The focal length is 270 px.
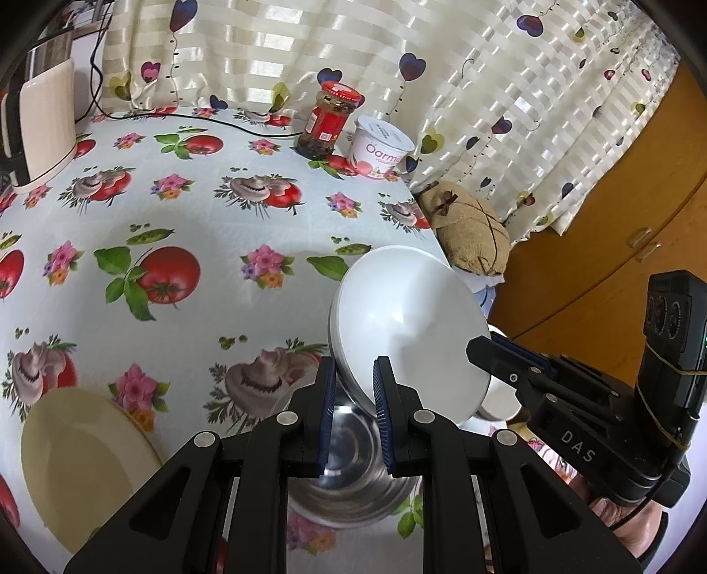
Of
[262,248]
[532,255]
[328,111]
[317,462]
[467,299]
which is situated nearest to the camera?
[317,462]

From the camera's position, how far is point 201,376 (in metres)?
0.190

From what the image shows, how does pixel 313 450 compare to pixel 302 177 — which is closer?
pixel 313 450

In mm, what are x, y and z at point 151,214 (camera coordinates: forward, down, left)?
(235, -92, 226)

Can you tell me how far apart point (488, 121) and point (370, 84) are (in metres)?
0.284

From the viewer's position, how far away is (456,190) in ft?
2.089

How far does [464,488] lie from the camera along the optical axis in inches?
1.85

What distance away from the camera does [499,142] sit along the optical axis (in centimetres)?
60.1

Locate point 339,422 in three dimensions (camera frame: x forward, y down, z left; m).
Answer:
(0.220, 0.110, 0.010)

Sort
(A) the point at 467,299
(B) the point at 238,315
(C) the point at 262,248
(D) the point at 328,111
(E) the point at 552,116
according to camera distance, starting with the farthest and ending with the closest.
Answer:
(E) the point at 552,116 → (D) the point at 328,111 → (C) the point at 262,248 → (B) the point at 238,315 → (A) the point at 467,299

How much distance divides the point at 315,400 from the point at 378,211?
36.7 centimetres

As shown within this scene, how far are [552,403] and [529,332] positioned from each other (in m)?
0.956

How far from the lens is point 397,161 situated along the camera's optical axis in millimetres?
439

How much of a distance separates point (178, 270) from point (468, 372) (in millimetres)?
262

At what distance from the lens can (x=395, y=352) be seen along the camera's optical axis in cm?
17.1

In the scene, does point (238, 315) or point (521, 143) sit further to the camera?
point (521, 143)

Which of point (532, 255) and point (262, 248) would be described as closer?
point (262, 248)

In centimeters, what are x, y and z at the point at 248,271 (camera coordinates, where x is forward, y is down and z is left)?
(25.8, -2.5, 10.3)

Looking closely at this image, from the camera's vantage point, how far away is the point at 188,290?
0.220m

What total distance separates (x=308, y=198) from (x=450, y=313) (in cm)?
26.3

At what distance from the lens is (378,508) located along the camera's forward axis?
0.159 meters

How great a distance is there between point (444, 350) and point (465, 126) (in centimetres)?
57.8

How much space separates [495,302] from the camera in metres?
0.985
